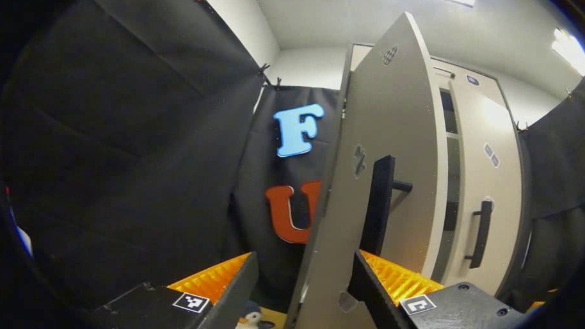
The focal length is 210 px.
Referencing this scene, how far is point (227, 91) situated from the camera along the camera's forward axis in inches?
35.17

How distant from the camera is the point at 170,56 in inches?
19.06

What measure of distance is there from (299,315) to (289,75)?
2094 millimetres

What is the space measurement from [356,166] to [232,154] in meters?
0.871

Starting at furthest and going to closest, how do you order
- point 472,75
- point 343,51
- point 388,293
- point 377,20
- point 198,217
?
point 343,51 → point 377,20 → point 198,217 → point 472,75 → point 388,293

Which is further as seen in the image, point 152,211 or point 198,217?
point 198,217

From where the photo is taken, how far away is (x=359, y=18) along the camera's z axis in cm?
139.1

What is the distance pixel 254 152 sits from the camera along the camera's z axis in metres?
1.168

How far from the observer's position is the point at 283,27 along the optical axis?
165.9cm

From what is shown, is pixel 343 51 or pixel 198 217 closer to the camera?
pixel 198 217

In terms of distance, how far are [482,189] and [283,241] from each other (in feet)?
3.221

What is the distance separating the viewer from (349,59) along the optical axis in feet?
1.645

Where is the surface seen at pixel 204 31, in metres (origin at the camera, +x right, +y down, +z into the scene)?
(-0.345, -0.551, 0.560)

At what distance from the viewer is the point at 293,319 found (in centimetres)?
32.3

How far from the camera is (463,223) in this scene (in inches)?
10.19

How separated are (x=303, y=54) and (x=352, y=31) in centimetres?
61.9

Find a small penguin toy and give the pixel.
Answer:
(249, 328)

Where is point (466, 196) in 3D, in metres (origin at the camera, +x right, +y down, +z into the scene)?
(0.315, 0.068, 0.274)
